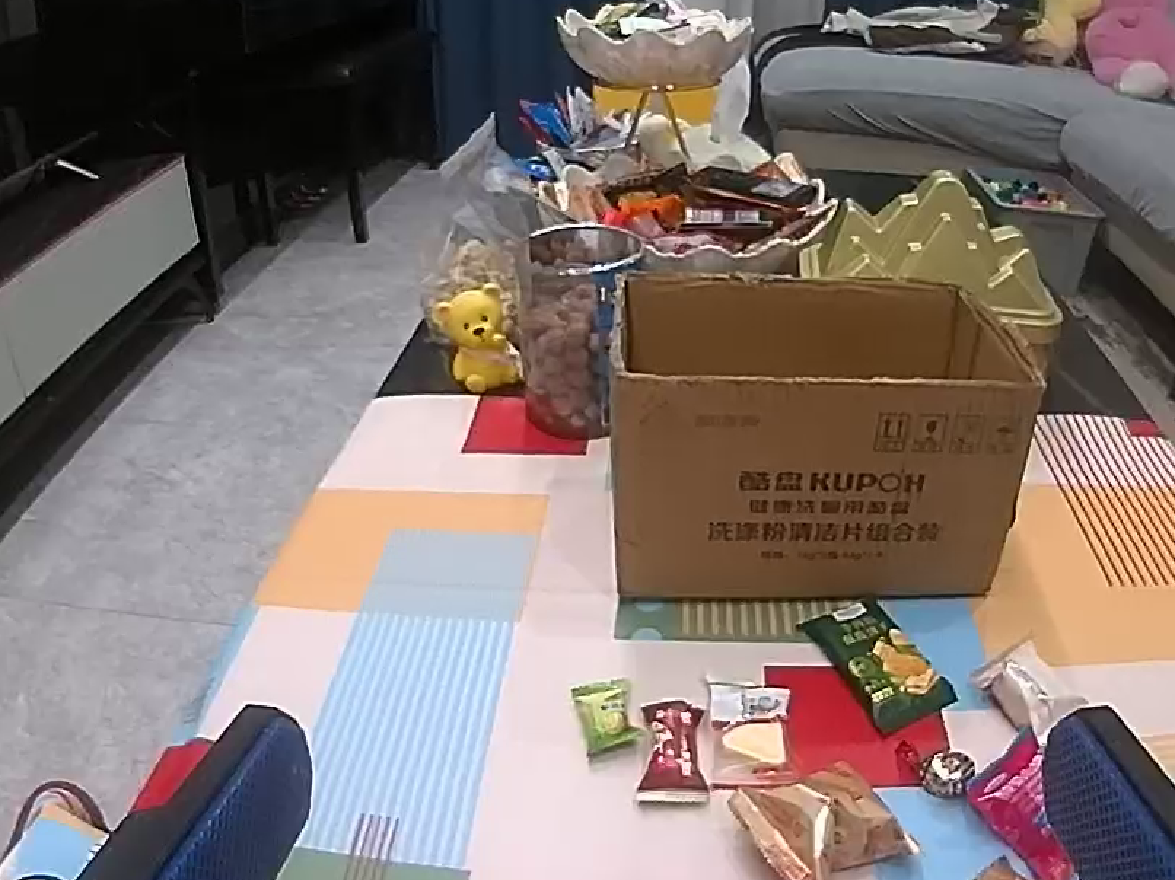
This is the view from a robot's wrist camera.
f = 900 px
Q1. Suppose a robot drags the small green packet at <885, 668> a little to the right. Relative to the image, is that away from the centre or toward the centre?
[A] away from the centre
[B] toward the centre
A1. [A] away from the centre

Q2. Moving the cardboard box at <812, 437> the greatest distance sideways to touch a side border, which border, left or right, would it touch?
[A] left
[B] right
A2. [A] left

